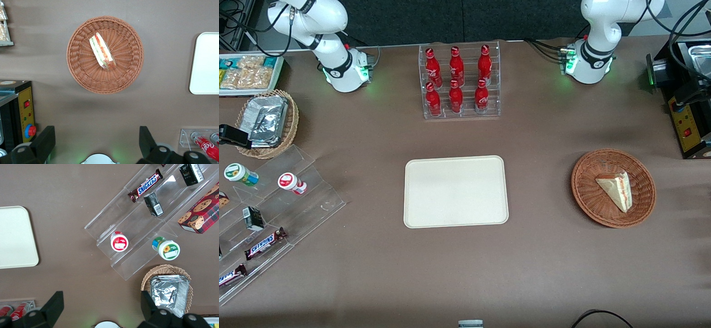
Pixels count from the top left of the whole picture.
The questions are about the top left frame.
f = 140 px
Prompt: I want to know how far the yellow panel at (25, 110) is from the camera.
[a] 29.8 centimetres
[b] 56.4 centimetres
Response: b

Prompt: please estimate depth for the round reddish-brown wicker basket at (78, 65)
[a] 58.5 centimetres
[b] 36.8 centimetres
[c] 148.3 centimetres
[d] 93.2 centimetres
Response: a

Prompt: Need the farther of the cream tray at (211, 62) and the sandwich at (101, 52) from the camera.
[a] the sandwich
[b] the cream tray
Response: b

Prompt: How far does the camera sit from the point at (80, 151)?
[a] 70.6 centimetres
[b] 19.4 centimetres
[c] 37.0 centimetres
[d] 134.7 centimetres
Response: a

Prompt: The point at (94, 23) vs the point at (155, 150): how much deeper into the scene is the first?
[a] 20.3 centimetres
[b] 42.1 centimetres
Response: b

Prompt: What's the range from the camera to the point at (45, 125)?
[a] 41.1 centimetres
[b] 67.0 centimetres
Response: b

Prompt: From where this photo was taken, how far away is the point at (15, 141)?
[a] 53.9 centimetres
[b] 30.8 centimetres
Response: a

